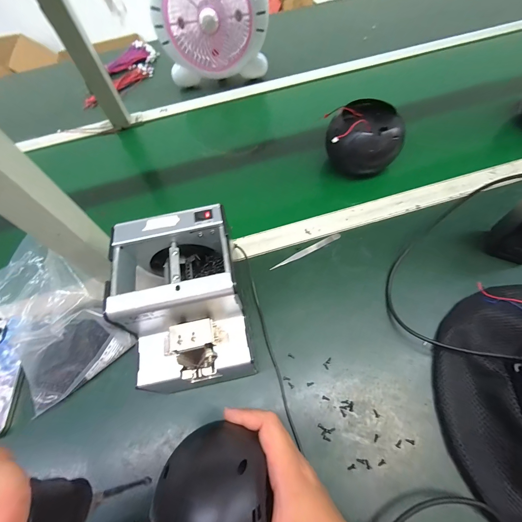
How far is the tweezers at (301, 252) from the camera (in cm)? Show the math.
Edge pixels: (269, 270), (340, 234)
True span across the view ~ 13.0 cm
Apparent span = sqrt((340 - 269)**2 + (270 - 234)**2) = 80 px
Focal length ~ 270 px
Depth = focal length * true span / apparent span = 270 * 13.0 / 80 = 43.9 cm
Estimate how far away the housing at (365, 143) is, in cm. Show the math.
Edge pixels: (325, 138), (405, 138)
True span across the view ~ 14.5 cm
Apparent span = 405 - 325 = 80 px
Depth = focal length * true span / apparent span = 270 * 14.5 / 80 = 48.9 cm
